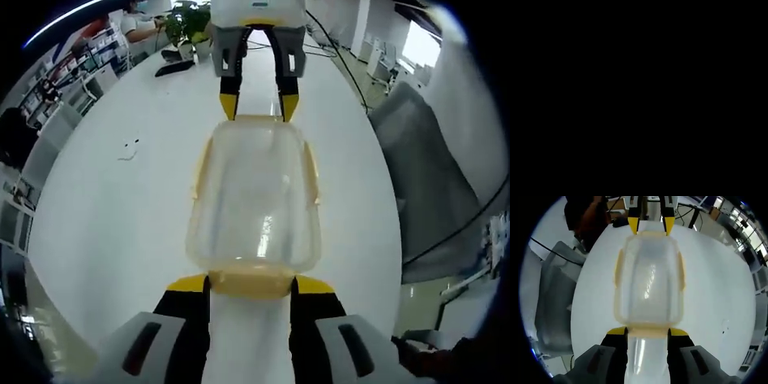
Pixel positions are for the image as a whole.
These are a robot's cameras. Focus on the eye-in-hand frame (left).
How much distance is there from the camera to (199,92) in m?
0.407

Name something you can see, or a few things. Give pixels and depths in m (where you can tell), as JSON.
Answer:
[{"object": "white table", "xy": [116, 223], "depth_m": 0.238}, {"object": "end latch", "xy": [251, 287], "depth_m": 0.108}, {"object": "clear plastic food container", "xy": [253, 199]}, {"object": "seated person", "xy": [136, 24]}, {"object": "grey chair", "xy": [432, 183]}]

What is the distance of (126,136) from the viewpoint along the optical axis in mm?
341

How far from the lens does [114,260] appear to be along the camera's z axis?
0.677 feet

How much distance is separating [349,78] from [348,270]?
3.333 m

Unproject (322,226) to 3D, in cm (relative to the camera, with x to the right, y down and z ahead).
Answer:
(10.2, 5.1, 24.0)

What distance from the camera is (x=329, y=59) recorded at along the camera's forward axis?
595 mm

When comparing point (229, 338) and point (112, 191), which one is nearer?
point (229, 338)

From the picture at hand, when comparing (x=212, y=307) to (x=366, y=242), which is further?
(x=366, y=242)

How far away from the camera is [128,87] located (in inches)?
20.01

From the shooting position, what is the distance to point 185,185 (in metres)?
0.271

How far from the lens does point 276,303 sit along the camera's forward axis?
0.629 ft

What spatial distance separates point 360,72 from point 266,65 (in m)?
3.899

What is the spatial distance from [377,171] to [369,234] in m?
0.143

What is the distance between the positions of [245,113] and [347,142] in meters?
0.234

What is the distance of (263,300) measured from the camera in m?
0.193

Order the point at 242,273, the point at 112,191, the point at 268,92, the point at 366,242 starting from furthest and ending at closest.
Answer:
the point at 268,92
the point at 112,191
the point at 366,242
the point at 242,273

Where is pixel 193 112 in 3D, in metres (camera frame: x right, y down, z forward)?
(-0.146, -0.191, 0.362)
